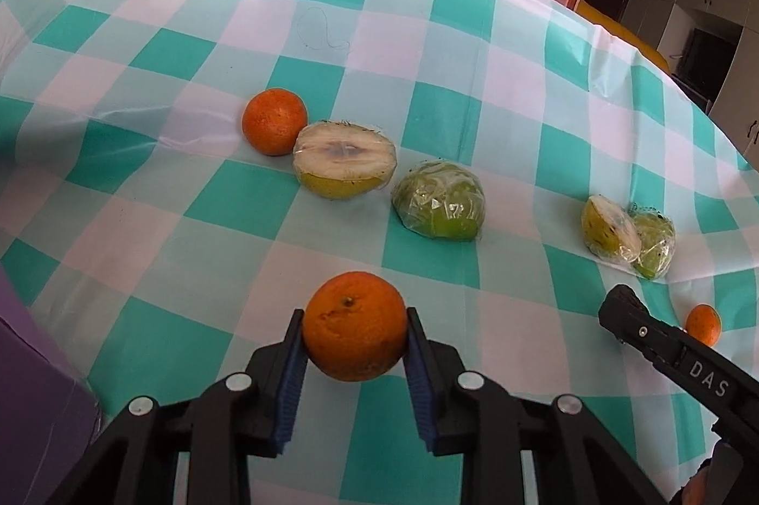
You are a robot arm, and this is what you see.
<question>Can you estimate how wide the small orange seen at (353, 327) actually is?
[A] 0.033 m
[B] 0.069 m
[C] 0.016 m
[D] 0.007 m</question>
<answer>[A]</answer>
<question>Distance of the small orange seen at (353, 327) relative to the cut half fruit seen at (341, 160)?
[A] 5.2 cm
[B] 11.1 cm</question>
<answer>[B]</answer>
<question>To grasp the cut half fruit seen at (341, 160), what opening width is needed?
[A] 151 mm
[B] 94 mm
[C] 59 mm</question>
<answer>[C]</answer>
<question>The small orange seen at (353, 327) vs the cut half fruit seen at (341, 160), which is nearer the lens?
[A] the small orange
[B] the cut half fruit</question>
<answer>[A]</answer>
